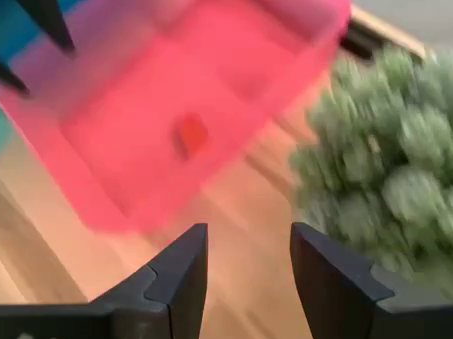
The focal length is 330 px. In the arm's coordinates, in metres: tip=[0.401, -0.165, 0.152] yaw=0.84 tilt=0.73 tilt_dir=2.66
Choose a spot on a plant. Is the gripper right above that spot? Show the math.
Plant: at (417, 169)
Where the gripper would land: (278, 271)
Offset right in the picture: about 0.065 m
Offset up in the picture: about 0.030 m
Picture right, in the arm's axes = (cos(yaw), sin(yaw)) = (cos(0.84), sin(0.84)) = (0.667, 0.745)
Picture up, in the arm's axes = (-sin(yaw), cos(yaw)) = (-0.745, 0.667)
Move = offset right * picture right + offset up * picture up = 0.065 * (0.667, 0.745) + 0.030 * (-0.745, 0.667) = (0.021, 0.068) m
Target = tip + move = (0.401, -0.165) + (0.021, 0.068) = (0.422, -0.097) m
Length of the move = sqrt(0.021^2 + 0.068^2) = 0.071 m
Lined up (within 0.02 m)? 0.071 >= 0.02, so no
